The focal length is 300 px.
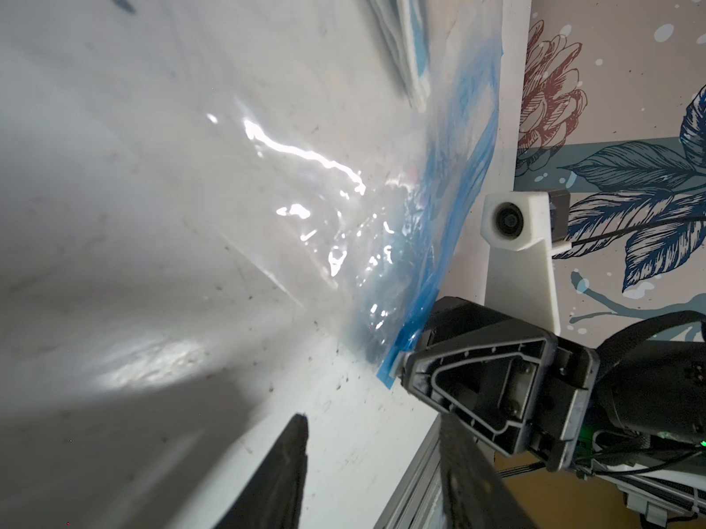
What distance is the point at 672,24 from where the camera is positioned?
0.430m

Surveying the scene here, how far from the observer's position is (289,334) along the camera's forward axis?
0.360ft

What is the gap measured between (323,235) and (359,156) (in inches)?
1.46

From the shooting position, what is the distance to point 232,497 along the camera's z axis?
0.099 m

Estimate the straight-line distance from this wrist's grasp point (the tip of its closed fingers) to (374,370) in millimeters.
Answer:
73

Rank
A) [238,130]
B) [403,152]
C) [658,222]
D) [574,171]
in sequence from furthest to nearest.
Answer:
[574,171], [658,222], [403,152], [238,130]

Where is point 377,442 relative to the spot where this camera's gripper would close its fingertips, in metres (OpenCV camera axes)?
(0.008, 0.053, 0.086)

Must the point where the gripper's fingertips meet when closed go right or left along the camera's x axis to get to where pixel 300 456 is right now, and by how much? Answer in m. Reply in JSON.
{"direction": "left", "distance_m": 0.021}

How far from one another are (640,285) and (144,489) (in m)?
0.709

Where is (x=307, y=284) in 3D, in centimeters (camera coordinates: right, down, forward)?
(-1.7, 0.7, 11.3)

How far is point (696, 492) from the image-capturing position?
0.493m

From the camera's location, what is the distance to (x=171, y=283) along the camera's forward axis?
0.245ft

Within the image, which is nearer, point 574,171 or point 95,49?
point 95,49

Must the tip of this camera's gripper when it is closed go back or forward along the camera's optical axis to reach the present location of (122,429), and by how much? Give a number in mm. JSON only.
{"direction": "back", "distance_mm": 25}

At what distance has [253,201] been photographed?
0.089 meters

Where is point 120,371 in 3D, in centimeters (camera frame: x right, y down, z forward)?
(-5.1, 2.2, 6.9)

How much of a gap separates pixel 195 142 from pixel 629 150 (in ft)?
2.228

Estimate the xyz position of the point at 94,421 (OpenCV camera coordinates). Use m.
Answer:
(-0.054, 0.031, 0.067)

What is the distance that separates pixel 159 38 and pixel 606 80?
2.290 ft

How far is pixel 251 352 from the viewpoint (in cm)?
9.7

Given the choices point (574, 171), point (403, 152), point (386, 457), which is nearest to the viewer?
point (403, 152)

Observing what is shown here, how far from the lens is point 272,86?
8.7 cm

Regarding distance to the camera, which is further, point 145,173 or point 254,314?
point 254,314

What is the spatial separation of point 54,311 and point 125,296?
0.011 metres

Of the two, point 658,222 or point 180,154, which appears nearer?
point 180,154

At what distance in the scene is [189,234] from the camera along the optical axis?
0.249 feet
